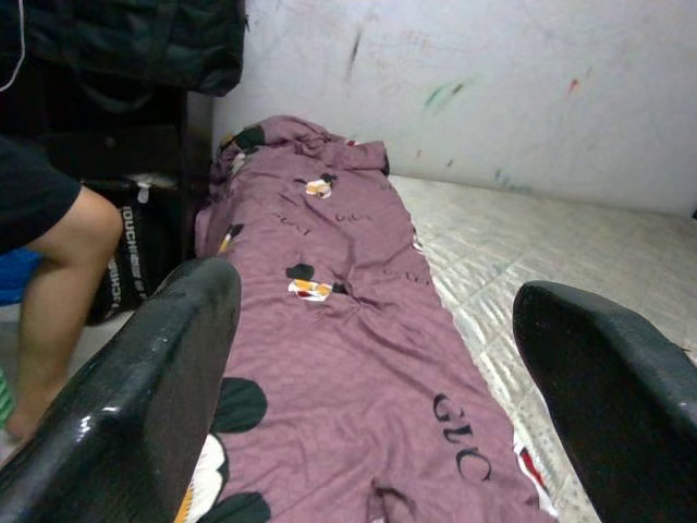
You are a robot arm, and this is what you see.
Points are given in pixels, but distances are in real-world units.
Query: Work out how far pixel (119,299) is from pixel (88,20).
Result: 66.6 cm
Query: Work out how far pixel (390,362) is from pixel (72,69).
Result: 84.1 cm
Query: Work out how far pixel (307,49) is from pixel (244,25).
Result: 33.9 cm
